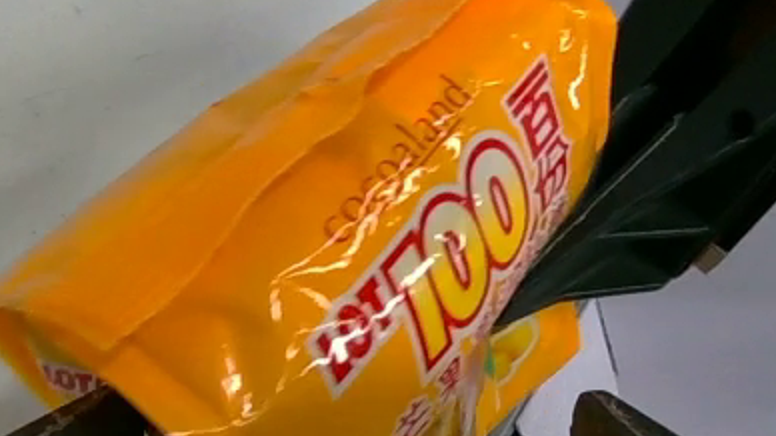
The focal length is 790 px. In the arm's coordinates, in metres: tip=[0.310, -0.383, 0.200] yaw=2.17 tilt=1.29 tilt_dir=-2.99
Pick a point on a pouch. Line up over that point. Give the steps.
Pouch: pixel (357, 311)
Going straight down, the gripper lands at: (352, 405)
Error right in the image ≈ -0.017 m
Error up in the image ≈ 0.014 m
Image right, in the arm's axes = (cos(yaw), sin(yaw)) = (cos(2.17), sin(2.17)) = (-0.564, 0.826)
Image up, in the arm's axes = (-sin(yaw), cos(yaw)) = (-0.826, -0.564)
Move = error right · image right + error up · image up = -0.017 · (-0.564, 0.826) + 0.014 · (-0.826, -0.564) = (-0.002, -0.022) m
New position = tip + move = (0.310, -0.383) + (-0.002, -0.022) = (0.308, -0.405) m
Distance to move = √((-0.002)² + (-0.022)²) = 0.022 m
Lined up before moving (within 0.02 m)? 0.022 ≥ 0.02, so no
